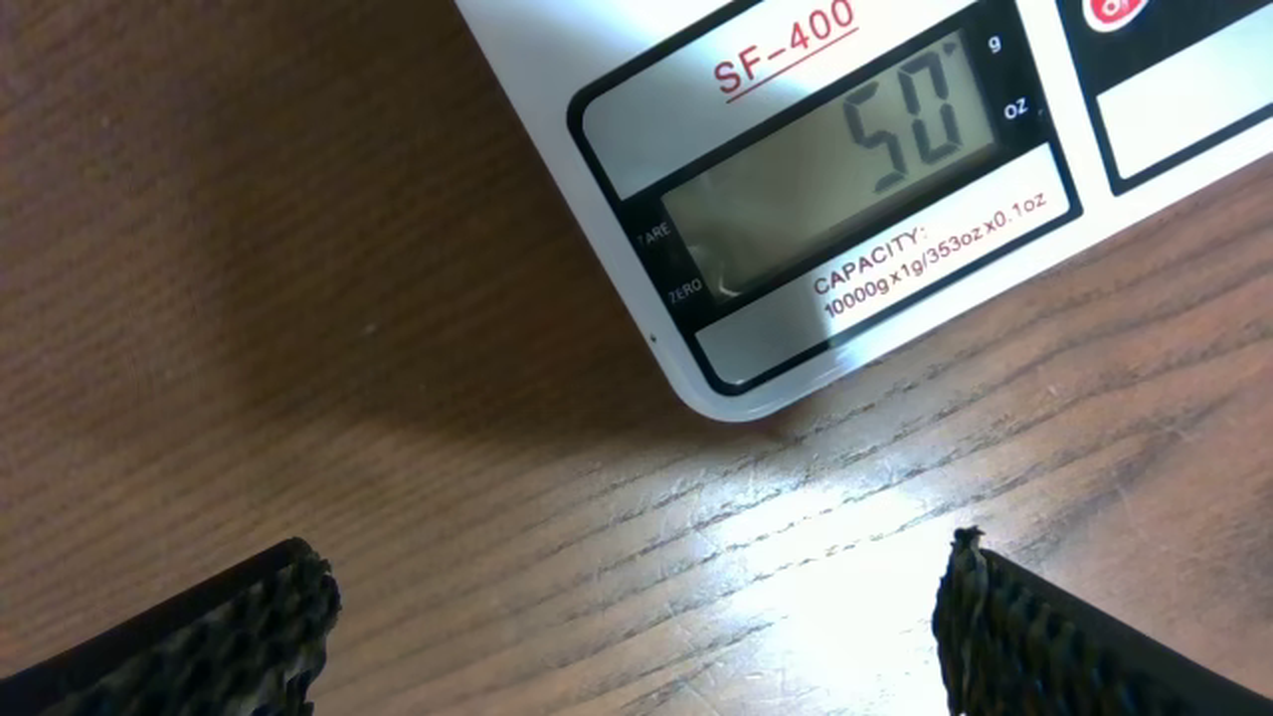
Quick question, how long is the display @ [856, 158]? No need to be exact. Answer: 52 millimetres.
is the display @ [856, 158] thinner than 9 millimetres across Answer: No.
